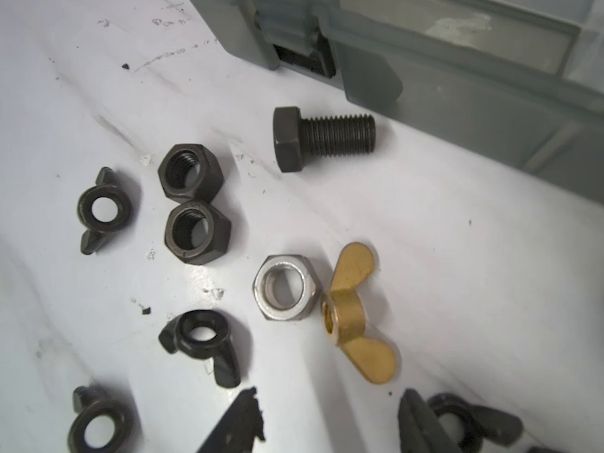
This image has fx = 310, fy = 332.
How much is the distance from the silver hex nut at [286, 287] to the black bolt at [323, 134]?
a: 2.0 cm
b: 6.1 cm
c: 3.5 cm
b
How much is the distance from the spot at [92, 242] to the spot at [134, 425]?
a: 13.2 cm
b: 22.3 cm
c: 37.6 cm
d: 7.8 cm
d
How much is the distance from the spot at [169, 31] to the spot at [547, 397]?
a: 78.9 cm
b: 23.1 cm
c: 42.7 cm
b
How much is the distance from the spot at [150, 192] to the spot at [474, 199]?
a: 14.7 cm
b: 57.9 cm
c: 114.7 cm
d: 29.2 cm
a
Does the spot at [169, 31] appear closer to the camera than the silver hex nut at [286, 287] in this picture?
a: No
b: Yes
a
